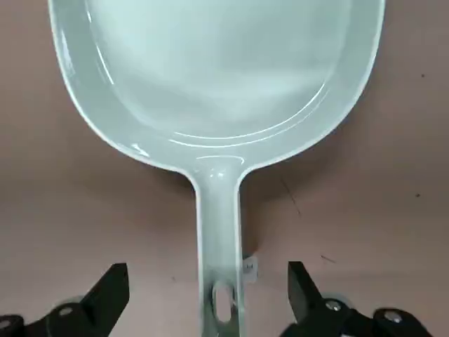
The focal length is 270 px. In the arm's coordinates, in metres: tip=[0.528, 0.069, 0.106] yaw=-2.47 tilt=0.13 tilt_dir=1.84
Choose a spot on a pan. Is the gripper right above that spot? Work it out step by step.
Pan: at (209, 90)
Going straight down, the gripper lands at: (215, 239)
Gap right in the picture ≈ -0.009 m
Gap up in the picture ≈ 0.101 m
Picture right, in the arm's axes = (cos(yaw), sin(yaw)) = (cos(-2.47), sin(-2.47)) = (-0.783, -0.622)
Picture up, in the arm's axes = (-sin(yaw), cos(yaw)) = (0.622, -0.783)
Move = gap right × picture right + gap up × picture up = -0.009 × (-0.783, -0.622) + 0.101 × (0.622, -0.783) = (0.070, -0.073) m
Goal = tip + move = (0.528, 0.069) + (0.070, -0.073) = (0.598, -0.004) m
Distance to move = √(0.070² + (-0.073)²) = 0.101 m
Lined up (within 0.02 m)? 0.101 ≥ 0.02, so no
